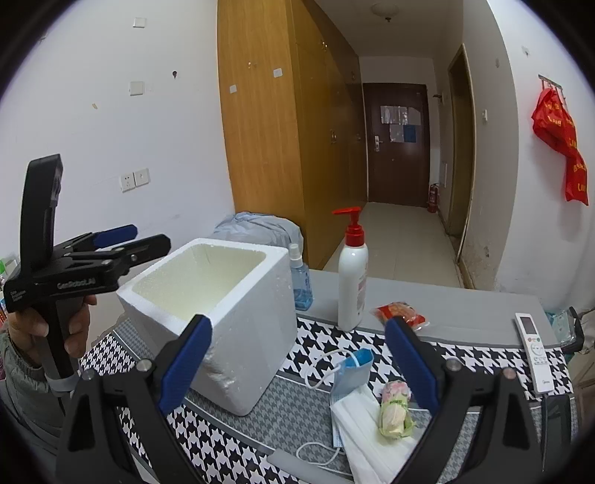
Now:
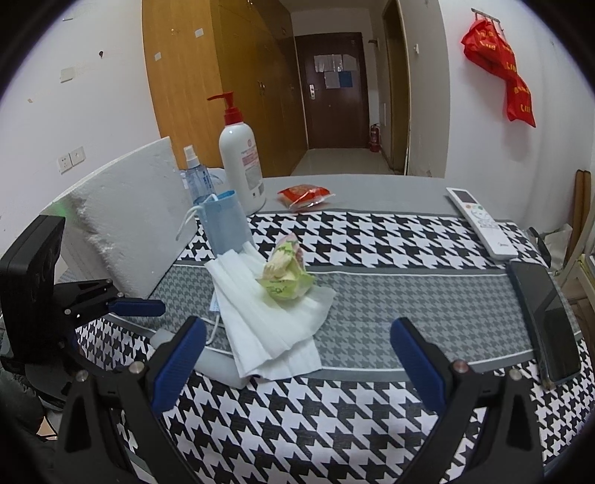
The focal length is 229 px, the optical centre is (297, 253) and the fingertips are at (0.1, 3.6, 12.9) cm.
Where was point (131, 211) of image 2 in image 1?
[251, 342]
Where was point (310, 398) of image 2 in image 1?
out of view
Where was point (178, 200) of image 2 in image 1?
[289, 315]
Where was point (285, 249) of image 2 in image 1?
[401, 403]
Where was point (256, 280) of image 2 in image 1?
[372, 421]
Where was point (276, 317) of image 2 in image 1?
[385, 452]
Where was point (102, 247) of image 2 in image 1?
[225, 383]
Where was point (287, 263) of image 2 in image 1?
[403, 418]
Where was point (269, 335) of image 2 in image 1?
[383, 468]
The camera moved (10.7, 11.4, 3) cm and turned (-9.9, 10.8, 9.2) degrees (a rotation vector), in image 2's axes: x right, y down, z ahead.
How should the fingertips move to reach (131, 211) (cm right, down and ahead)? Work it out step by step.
Same point in image 1: (251, 342)
Lens distortion: too large to triangulate
Depth by eye ≈ 20.3 cm
Right of the camera ≈ -18.7 cm
Down from the camera ≈ -4.7 cm
Offset = (right, down, depth) − fingertips = (-18.7, -4.7, 20.3) − (0.1, 3.6, 12.9) = (-18.8, -8.3, 7.4) cm
Would the fingertips close on that exact spot? no
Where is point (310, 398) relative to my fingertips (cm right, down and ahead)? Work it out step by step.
Same point in image 1: out of view, so can't triangulate
Depth by eye ≈ 13.8 cm
Right of the camera ≈ 0.9 cm
Down from the camera ≈ 10.3 cm
Offset = (right, down, depth) − fingertips = (0.9, 10.3, 13.8) − (0.1, 3.6, 12.9) = (0.8, 6.7, 0.9) cm
Would the fingertips close on that exact spot? no
